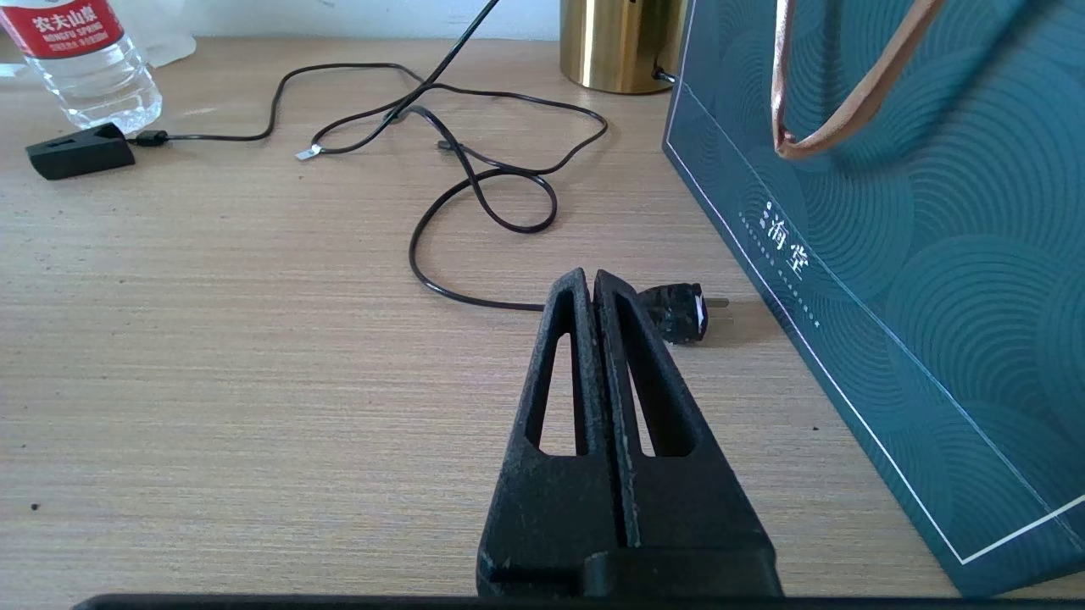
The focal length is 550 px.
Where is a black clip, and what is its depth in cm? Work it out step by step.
Pixel: (88, 151)
Opposite edges: (74, 133), (85, 173)
Size in pixels = sqrt((85 - 74)^2 + (173 - 133)^2) = 41 px
Physical size: about 2.8 cm
Distance = focal length * physical size / size in pixels = 550 * 2.8 / 41 = 37.6 cm
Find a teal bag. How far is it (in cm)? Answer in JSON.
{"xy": [905, 235], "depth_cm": 20.0}
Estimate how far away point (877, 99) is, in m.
0.164
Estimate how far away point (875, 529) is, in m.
0.224
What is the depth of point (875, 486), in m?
0.236
